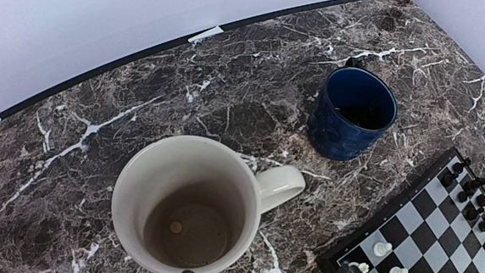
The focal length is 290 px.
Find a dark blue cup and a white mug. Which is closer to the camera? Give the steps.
Dark blue cup: at (354, 110), depth ≈ 37.0 cm
White mug: at (189, 203), depth ≈ 28.1 cm
Depths: 28.1 < 37.0
Closer: white mug
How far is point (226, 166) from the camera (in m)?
0.20
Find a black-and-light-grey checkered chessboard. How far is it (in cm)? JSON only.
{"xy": [436, 243], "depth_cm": 29.9}
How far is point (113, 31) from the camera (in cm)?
35.9
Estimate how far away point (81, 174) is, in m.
0.29
